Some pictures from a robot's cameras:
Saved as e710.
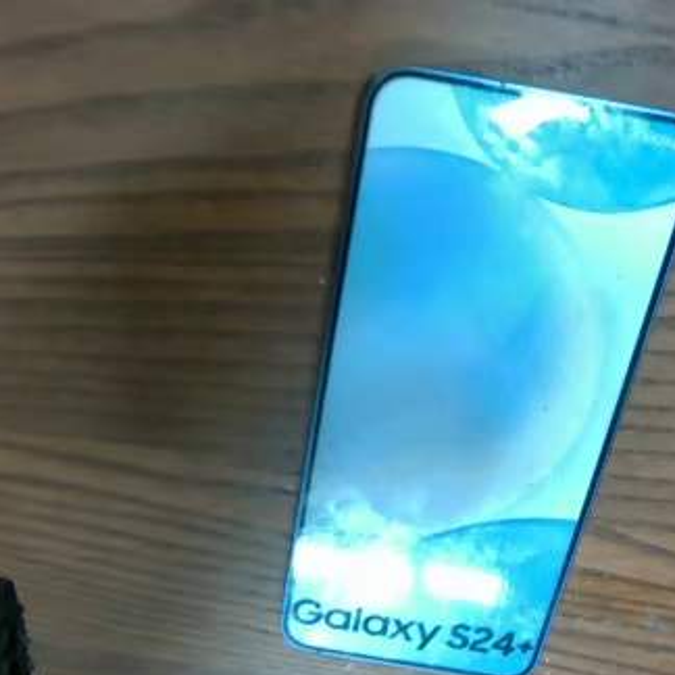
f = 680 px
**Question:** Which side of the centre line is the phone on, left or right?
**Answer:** right

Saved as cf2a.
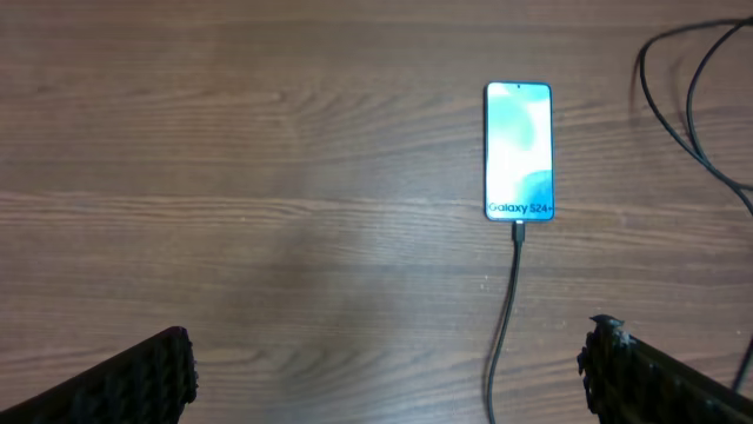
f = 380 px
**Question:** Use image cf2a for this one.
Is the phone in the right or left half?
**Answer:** right

